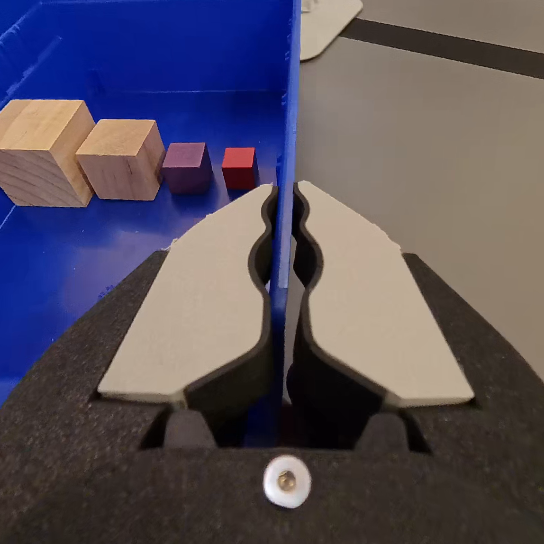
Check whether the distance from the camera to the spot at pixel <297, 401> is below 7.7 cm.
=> No
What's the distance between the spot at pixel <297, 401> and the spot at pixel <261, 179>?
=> 147 mm
